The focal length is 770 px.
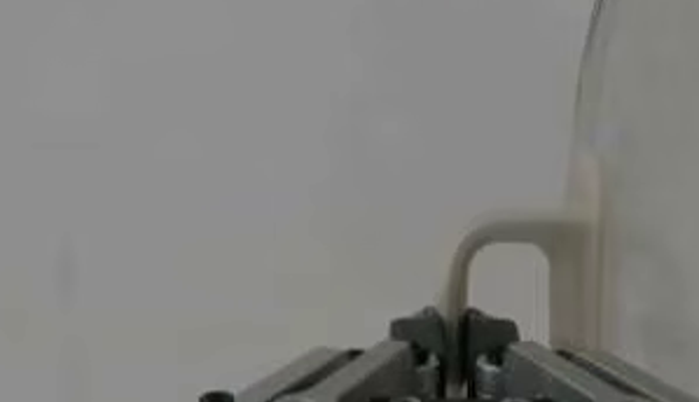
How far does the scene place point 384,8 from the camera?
0.529 meters

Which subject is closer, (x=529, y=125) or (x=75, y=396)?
(x=529, y=125)

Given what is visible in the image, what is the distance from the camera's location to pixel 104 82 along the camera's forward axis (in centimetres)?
55.3

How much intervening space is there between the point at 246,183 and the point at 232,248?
4.8 cm

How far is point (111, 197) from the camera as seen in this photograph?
0.563 meters

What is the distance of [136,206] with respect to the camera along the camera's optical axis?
56.2 centimetres

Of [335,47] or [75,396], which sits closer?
[335,47]

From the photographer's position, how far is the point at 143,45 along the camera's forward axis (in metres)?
0.546

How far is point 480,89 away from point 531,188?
78 millimetres

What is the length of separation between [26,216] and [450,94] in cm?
31.5

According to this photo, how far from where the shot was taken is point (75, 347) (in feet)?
1.897

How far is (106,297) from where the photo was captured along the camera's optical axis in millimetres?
573

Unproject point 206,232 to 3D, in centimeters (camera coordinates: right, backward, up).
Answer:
(-10.0, -56.0, -2.1)

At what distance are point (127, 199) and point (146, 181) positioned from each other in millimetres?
19

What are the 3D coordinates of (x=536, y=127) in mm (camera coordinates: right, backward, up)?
(132, -533, 52)

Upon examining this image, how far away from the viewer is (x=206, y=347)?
1.870ft

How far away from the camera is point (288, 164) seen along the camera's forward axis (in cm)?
54.9

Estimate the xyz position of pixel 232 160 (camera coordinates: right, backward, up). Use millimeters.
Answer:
(-81, -551, 30)

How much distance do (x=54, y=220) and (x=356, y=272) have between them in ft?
0.719

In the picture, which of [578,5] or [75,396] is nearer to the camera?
[578,5]

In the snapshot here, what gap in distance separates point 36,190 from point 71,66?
92 mm
